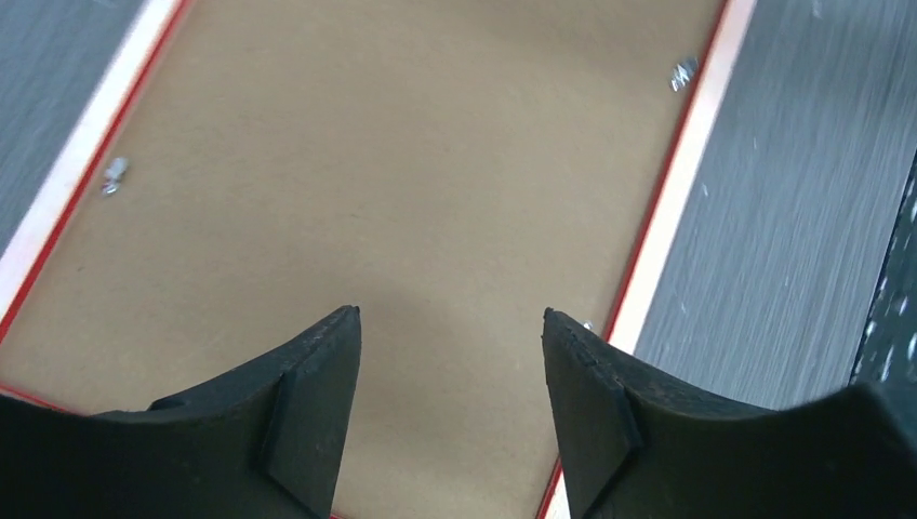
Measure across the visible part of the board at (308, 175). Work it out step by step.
Actual span: about 31.3 cm
Opposite edges: (133, 110), (617, 290)
Apparent span = sqrt((617 - 133)^2 + (290 - 110)^2) = 516 px
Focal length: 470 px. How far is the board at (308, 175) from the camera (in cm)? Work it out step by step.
Distance = focal length * actual span / apparent span = 470 * 31.3 / 516 = 28.5 cm
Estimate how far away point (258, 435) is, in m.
0.073
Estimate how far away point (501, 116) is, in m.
0.286
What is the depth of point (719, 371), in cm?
28.8
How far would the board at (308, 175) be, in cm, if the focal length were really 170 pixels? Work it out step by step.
Distance = focal length * actual span / apparent span = 170 * 31.3 / 516 = 10.3 cm
